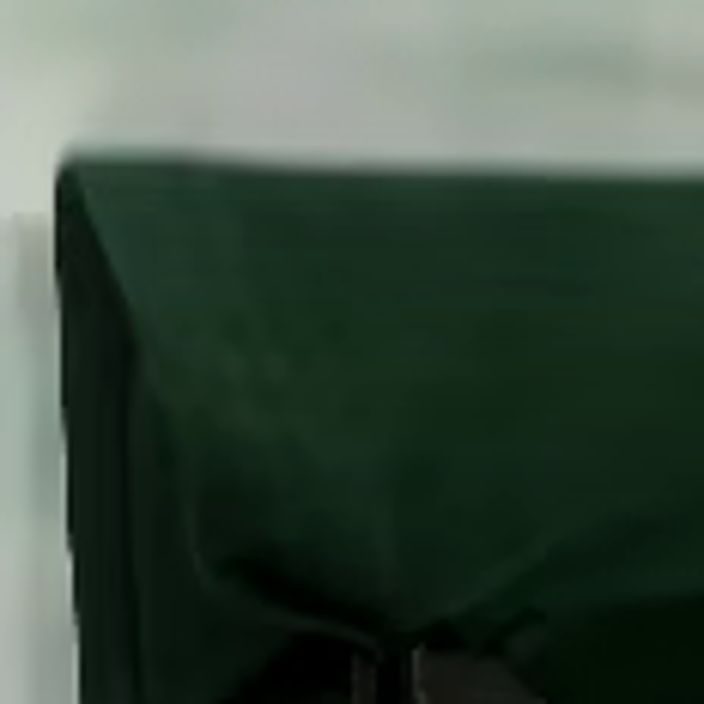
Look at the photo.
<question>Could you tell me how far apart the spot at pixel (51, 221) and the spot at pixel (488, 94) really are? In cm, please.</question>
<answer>8</answer>
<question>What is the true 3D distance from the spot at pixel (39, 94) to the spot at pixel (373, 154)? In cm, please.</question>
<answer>6</answer>
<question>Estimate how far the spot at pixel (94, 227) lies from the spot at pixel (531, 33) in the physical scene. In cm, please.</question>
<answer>8</answer>
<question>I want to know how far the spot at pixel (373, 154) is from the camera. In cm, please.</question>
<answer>25</answer>
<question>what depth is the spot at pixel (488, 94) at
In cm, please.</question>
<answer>25</answer>
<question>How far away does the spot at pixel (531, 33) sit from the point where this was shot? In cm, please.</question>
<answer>26</answer>
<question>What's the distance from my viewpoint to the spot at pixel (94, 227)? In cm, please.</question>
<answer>23</answer>
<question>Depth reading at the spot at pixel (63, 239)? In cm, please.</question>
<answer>23</answer>
